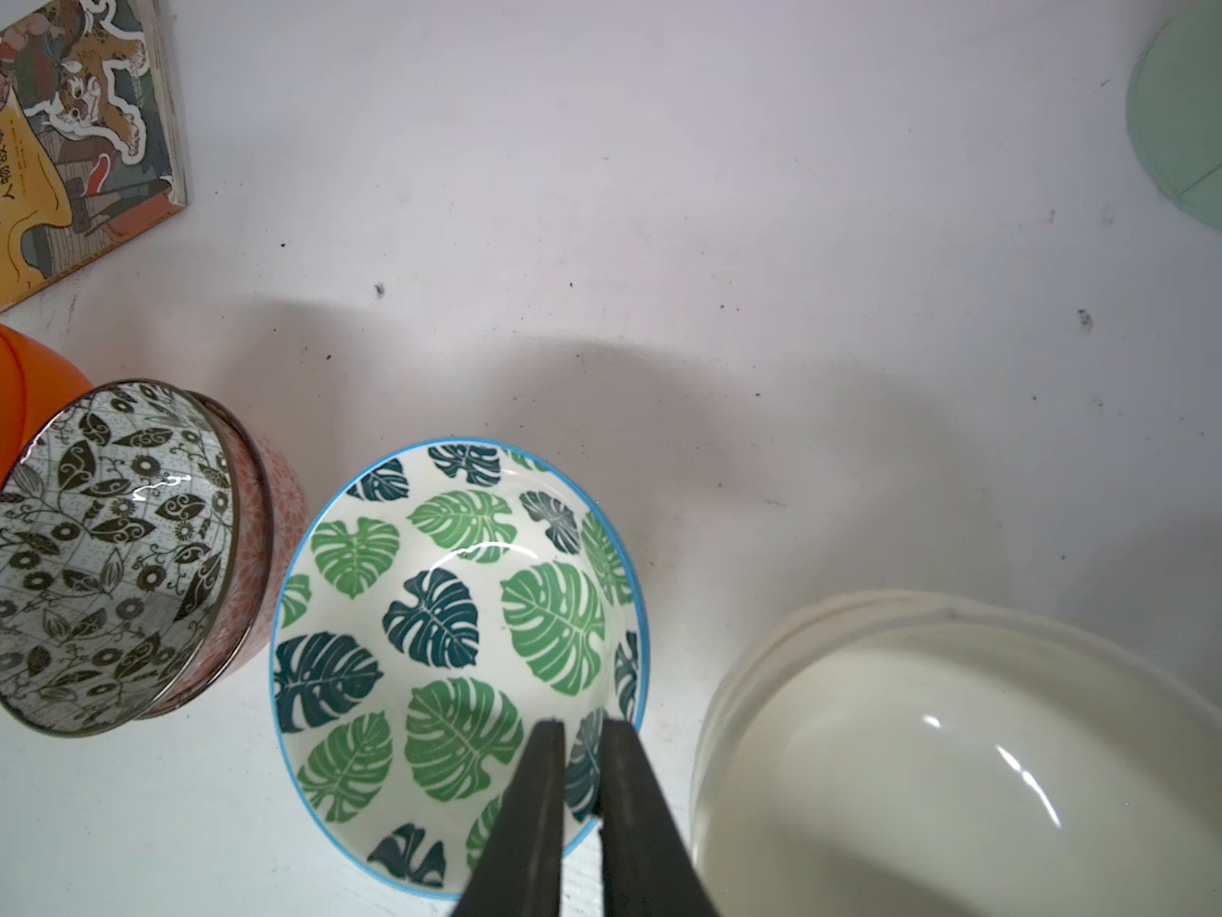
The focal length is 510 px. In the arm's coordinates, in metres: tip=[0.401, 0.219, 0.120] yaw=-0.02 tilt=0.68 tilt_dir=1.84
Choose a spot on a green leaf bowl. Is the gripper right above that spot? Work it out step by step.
Green leaf bowl: pixel (463, 625)
Spot straight below the gripper: (617, 682)
Gap right in the image ≈ -0.066 m
Gap up in the image ≈ 0.008 m
Image right, in the arm's axes = (cos(yaw), sin(yaw)) = (cos(-0.02), sin(-0.02)) = (1.000, -0.020)
Image up, in the arm's axes = (-sin(yaw), cos(yaw)) = (0.020, 1.000)
Move = gap right × image right + gap up × image up = -0.066 × (1.000, -0.020) + 0.008 × (0.020, 1.000) = (-0.066, 0.009) m
New position = tip + move = (0.401, 0.219) + (-0.066, 0.009) = (0.335, 0.228) m
Length of the move = √((-0.066)² + 0.009²) = 0.067 m
Lined up (within 0.02 m)? 0.067 ≥ 0.02, so no
